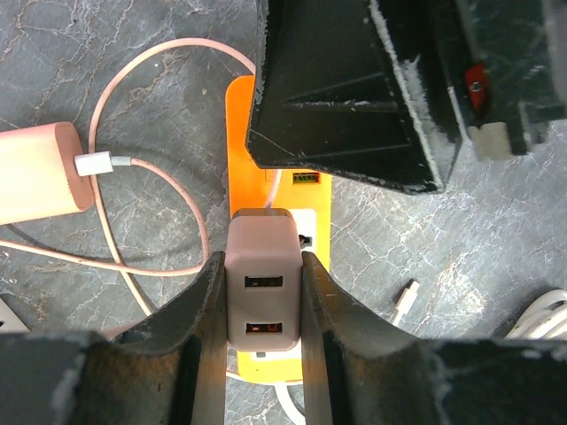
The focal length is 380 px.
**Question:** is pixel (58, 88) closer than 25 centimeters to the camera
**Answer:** Yes

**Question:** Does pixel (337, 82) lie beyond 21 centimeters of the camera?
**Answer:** No

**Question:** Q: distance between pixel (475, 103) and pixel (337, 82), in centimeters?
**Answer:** About 3.3 centimeters

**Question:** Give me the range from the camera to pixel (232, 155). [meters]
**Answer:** About 0.173 meters

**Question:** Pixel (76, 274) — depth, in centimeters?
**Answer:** About 20.8 centimeters

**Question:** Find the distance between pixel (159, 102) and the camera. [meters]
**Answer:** About 0.192 meters

